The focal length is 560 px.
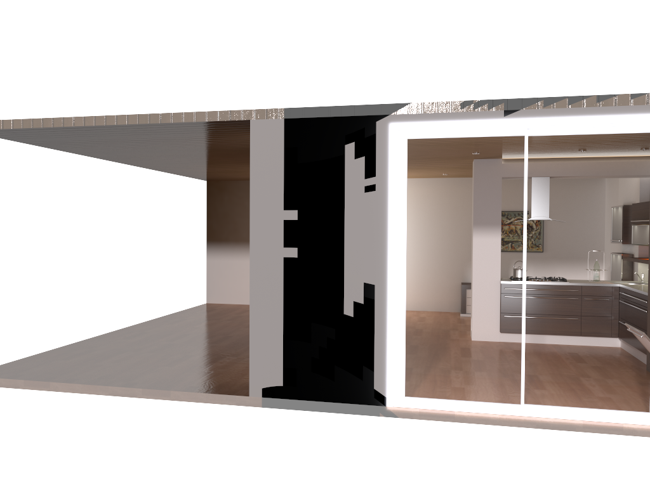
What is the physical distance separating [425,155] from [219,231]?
19.2 ft

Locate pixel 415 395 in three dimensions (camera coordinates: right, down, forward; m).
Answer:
(0.90, 1.51, 5.59)

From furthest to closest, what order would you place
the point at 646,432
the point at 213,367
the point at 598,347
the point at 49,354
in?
the point at 598,347 > the point at 49,354 > the point at 213,367 > the point at 646,432

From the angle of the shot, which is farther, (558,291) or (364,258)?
(558,291)

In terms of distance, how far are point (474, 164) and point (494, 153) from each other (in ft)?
2.24

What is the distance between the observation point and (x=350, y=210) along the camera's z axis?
5259 mm

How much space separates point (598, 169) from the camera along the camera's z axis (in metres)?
7.99

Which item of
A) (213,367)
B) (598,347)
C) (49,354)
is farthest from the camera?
(598,347)

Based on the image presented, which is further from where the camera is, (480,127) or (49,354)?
(49,354)

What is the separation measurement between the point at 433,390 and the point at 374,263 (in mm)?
1562

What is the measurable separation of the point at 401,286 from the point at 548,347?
12.4ft

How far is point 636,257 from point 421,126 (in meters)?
5.04

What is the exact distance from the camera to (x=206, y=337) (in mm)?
8550

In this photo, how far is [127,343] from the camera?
804 centimetres

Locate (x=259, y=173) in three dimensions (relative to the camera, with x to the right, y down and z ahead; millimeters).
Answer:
(-635, -678, 5441)

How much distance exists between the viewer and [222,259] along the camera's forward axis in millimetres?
12354

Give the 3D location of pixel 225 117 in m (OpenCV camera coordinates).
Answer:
(-0.97, -1.23, 5.50)

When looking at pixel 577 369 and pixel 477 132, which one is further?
pixel 577 369

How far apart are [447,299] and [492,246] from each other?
10.6ft

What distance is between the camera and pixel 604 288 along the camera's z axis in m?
7.93

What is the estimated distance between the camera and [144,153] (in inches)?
313

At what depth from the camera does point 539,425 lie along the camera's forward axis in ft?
16.2

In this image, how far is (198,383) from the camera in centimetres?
595
